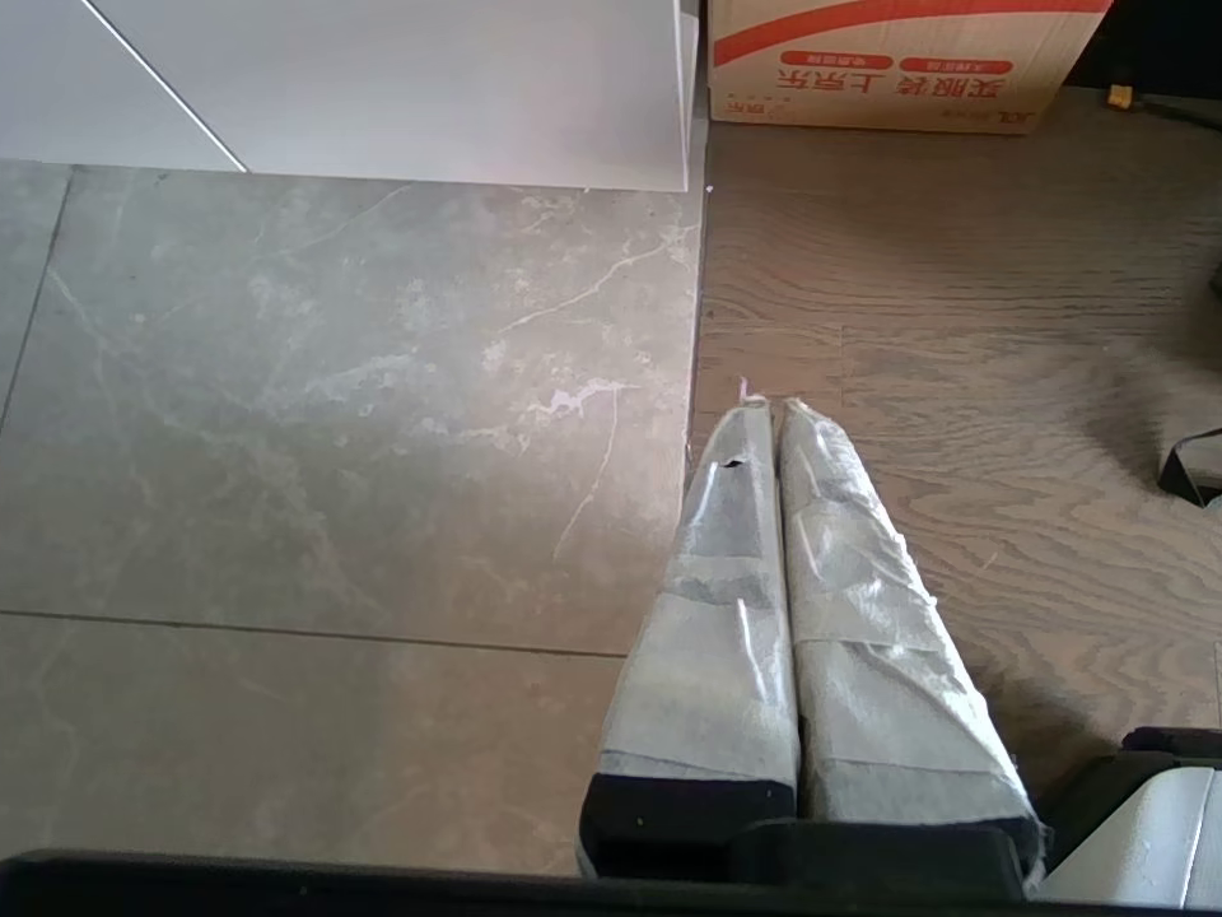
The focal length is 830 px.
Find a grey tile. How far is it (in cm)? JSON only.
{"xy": [351, 405], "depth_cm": 72.4}
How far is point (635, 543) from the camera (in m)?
0.693
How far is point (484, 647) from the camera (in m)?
0.670
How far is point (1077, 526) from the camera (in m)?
0.694
